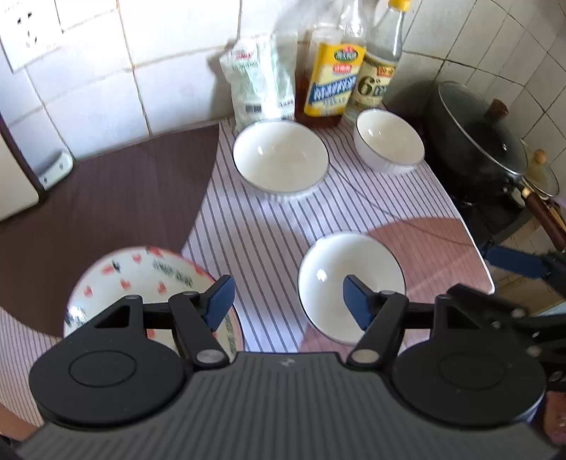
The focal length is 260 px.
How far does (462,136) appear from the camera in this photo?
14.22 inches

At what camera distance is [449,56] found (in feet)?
1.40

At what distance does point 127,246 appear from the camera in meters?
0.30

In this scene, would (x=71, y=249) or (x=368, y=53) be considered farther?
(x=368, y=53)

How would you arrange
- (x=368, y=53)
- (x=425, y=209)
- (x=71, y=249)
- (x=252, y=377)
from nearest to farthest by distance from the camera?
1. (x=252, y=377)
2. (x=71, y=249)
3. (x=368, y=53)
4. (x=425, y=209)

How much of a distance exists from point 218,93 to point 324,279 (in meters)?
0.32

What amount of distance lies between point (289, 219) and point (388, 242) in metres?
0.14

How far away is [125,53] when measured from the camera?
0.808 ft

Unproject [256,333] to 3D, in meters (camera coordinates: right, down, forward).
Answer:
(-0.033, 0.127, 0.276)

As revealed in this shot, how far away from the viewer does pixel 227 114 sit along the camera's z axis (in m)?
0.42

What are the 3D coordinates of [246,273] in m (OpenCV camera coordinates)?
(-0.046, 0.064, 0.306)

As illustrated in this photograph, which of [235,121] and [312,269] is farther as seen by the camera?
[235,121]

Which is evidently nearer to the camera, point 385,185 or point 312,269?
point 312,269

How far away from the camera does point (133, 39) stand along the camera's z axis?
234 mm

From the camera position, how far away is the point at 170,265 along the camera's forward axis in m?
0.26

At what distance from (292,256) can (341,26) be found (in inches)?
12.81

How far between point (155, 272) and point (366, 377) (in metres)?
0.26

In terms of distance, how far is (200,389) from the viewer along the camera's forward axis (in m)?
0.05

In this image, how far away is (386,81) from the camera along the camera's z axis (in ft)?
1.22

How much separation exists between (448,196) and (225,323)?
420 mm

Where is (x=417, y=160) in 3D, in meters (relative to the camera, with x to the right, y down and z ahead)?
(0.204, -0.090, 0.363)

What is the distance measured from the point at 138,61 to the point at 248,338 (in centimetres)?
37.9

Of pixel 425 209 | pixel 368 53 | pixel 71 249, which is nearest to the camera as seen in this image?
pixel 71 249
